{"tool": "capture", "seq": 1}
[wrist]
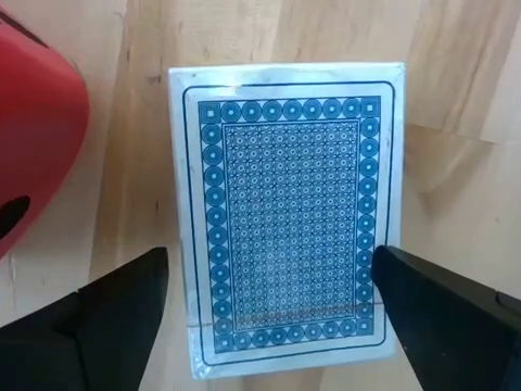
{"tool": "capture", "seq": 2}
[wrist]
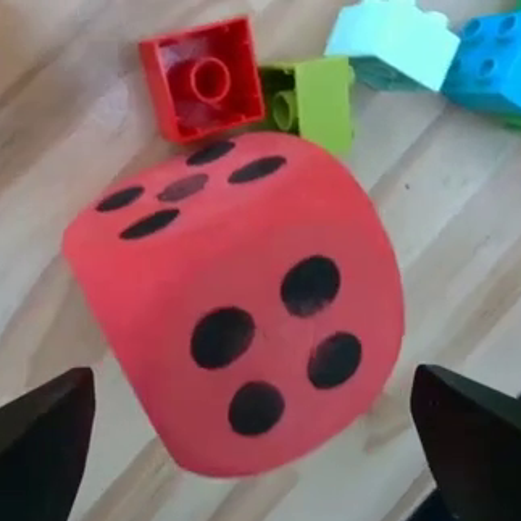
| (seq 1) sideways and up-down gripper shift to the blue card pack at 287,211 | 0.1 inches right, then 0.7 inches up |
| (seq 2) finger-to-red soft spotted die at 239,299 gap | 0.8 inches |
